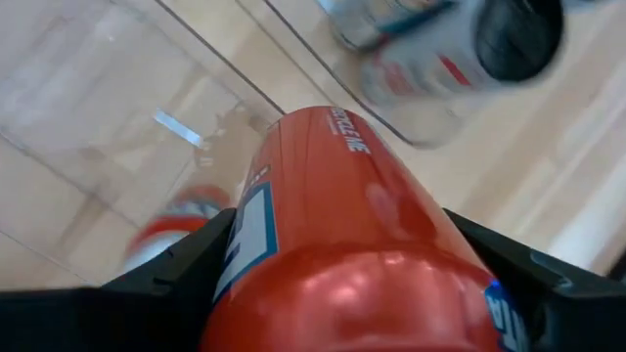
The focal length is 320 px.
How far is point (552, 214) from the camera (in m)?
0.393
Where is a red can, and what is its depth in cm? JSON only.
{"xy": [355, 275], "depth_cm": 6.1}
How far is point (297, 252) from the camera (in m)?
0.064
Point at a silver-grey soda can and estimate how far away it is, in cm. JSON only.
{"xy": [485, 47], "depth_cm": 16.5}
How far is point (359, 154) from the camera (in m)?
0.100
